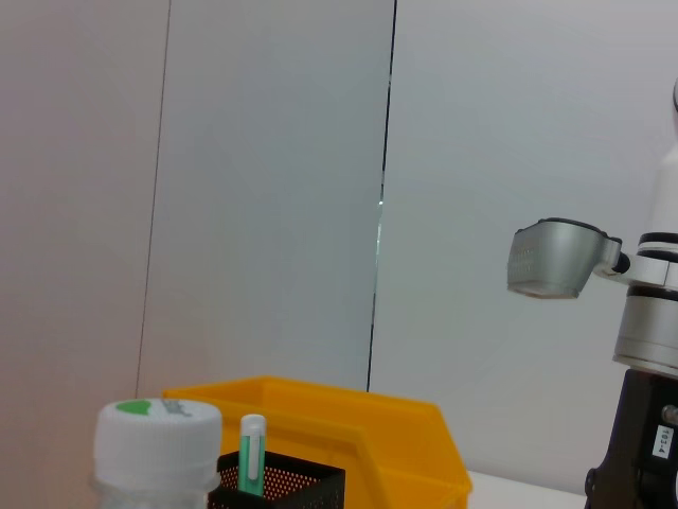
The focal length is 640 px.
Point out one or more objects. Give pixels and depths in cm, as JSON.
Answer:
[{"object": "bottle cap", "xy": [156, 429], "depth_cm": 15.3}]

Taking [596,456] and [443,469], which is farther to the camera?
[596,456]

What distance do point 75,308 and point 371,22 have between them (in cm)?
56.9

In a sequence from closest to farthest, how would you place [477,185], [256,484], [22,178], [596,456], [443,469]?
[256,484] → [22,178] → [443,469] → [596,456] → [477,185]

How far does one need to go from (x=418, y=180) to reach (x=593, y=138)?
0.222 meters

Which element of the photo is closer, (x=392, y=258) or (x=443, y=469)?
(x=443, y=469)

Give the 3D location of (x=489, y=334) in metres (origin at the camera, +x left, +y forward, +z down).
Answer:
(-0.199, 0.817, 0.098)

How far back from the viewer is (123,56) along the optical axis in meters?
0.545

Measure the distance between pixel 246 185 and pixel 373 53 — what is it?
323mm

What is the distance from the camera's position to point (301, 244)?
0.754m

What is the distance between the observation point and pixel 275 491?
389mm

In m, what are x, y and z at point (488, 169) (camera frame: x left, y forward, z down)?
(-0.202, 0.834, -0.113)

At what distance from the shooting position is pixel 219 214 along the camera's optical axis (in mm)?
642

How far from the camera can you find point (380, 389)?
2.899ft

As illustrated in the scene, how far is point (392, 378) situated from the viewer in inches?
34.53

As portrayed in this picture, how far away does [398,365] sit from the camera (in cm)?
87.4

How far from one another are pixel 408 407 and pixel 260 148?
315 mm

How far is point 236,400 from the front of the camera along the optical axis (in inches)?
23.00
